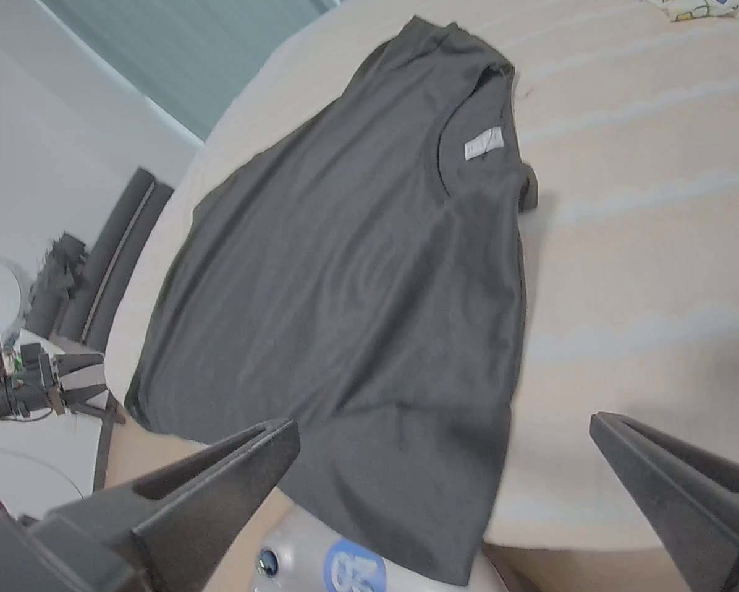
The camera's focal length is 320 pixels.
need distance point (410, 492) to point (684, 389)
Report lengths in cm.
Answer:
14.1 cm.
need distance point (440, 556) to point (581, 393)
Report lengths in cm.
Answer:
10.9 cm.
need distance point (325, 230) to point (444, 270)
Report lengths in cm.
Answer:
14.5 cm.
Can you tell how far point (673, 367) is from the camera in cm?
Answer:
9.8 cm.
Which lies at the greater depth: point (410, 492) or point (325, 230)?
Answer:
Point (325, 230).
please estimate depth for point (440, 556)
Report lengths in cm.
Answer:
13.8 cm.
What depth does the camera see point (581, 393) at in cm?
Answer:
12.2 cm.
